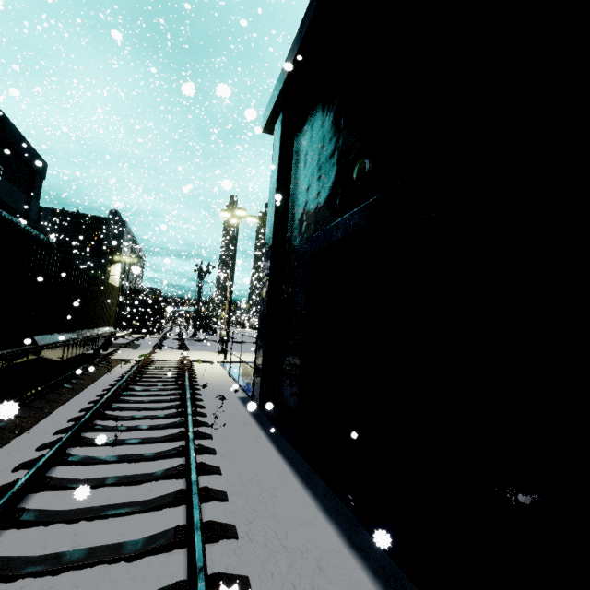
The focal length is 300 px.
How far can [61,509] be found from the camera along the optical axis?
146 inches

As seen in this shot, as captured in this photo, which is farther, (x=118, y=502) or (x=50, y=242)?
(x=50, y=242)

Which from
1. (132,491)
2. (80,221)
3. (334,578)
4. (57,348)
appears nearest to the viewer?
(334,578)

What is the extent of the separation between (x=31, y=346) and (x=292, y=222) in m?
7.98

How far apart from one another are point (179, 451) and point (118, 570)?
246 cm

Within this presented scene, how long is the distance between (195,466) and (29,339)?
19.4ft

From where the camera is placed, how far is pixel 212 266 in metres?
33.4

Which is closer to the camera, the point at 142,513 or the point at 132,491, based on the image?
the point at 142,513

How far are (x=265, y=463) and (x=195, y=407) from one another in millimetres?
3522

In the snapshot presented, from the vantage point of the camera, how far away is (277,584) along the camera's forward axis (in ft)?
9.50

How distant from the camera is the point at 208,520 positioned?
134 inches

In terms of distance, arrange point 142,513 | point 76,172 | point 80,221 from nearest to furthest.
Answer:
point 142,513 < point 76,172 < point 80,221

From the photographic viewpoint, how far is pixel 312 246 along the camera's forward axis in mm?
7848

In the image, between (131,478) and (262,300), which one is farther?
(262,300)

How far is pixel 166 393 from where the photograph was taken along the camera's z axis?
9867 mm

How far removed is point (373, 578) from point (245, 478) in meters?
2.40

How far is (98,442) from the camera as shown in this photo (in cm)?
439

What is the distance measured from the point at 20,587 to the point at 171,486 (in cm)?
187

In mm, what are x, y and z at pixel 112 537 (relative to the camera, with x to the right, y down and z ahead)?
(-2034, 2713, 3295)

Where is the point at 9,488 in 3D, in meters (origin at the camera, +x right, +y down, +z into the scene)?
(-3.75, 2.54, 3.88)

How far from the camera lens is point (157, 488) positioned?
4.30 m

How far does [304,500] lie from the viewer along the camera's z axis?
4.47 m

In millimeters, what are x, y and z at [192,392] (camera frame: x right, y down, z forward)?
(-3381, 3199, 9703)
